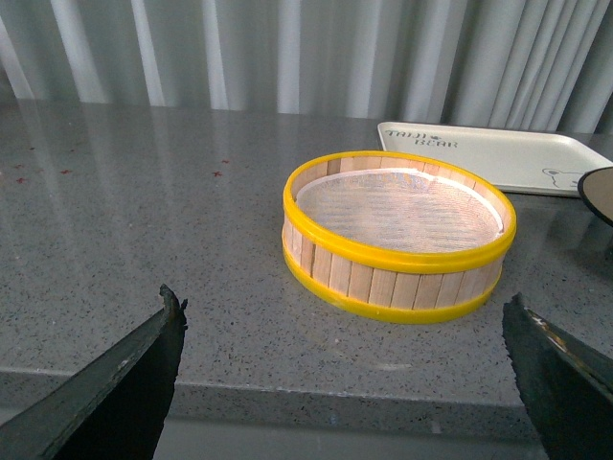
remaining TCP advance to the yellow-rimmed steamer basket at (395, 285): 16.1 centimetres
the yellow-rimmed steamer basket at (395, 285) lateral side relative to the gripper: Right
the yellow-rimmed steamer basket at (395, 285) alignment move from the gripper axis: Right: 6.1 centimetres and down: 11.3 centimetres
